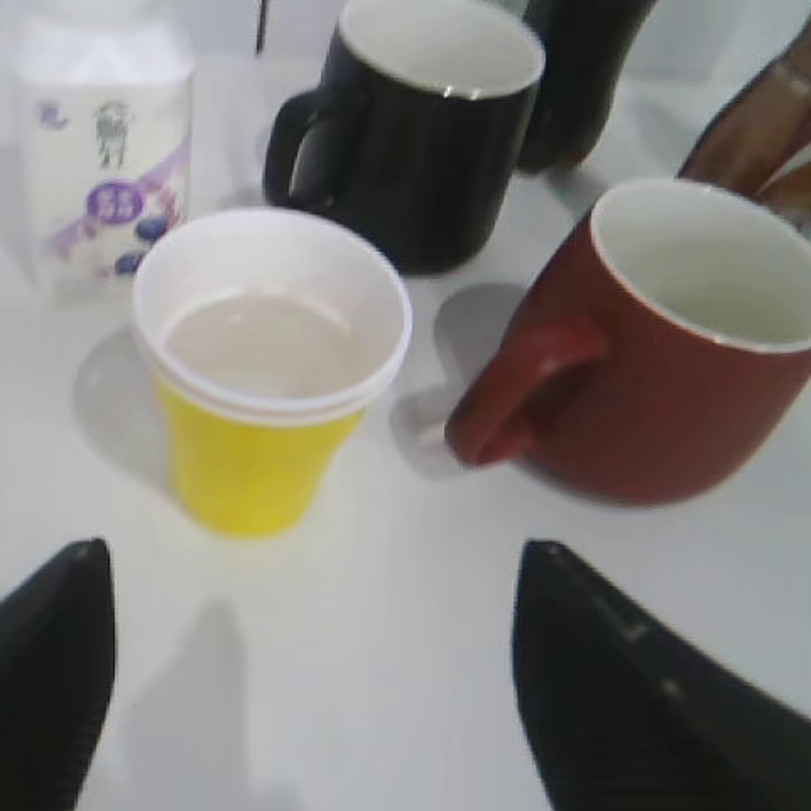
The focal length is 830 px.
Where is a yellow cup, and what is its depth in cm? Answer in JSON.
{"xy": [254, 455], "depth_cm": 21.0}
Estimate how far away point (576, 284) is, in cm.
25.4
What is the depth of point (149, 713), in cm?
22.0
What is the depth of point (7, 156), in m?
0.365
